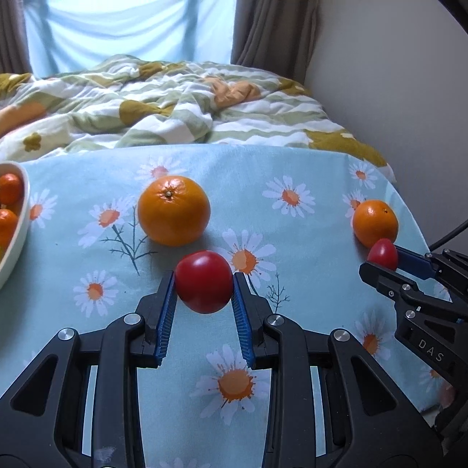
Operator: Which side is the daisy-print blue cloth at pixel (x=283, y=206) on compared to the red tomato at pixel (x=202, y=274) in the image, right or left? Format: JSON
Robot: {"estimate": "right"}
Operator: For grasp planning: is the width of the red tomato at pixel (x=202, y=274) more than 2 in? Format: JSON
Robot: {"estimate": false}
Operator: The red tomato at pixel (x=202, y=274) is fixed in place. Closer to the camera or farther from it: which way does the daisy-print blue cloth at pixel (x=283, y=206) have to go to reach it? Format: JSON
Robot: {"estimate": "closer"}
